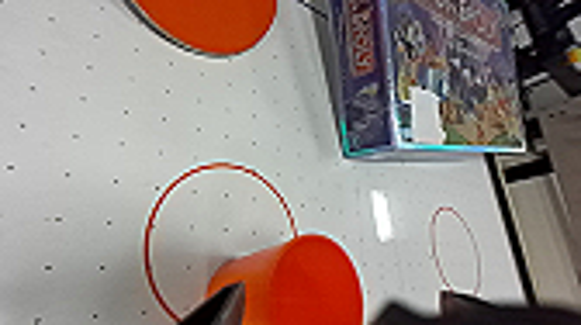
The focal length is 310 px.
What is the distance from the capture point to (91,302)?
16.5 centimetres

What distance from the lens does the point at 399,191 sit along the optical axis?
0.365 meters

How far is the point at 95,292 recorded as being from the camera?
6.57 inches

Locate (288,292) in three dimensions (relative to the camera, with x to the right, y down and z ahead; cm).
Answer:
(-0.1, 8.5, 20.6)

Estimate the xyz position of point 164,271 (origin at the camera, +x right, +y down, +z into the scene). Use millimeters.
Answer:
(-76, 66, 190)

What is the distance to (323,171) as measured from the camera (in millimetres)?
298

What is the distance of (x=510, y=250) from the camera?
1.657 ft

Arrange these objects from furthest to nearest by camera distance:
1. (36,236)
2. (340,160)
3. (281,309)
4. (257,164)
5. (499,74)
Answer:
(499,74) → (340,160) → (257,164) → (281,309) → (36,236)

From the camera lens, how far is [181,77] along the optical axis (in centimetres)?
23.6

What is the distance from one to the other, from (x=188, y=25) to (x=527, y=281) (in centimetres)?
59.7

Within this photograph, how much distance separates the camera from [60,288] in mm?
159

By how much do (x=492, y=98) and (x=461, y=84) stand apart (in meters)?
0.101

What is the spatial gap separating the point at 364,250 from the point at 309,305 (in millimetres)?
120

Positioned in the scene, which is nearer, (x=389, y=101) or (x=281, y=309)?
(x=281, y=309)

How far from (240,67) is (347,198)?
0.159m

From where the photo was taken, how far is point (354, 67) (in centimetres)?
30.6

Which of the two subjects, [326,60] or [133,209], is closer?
[133,209]
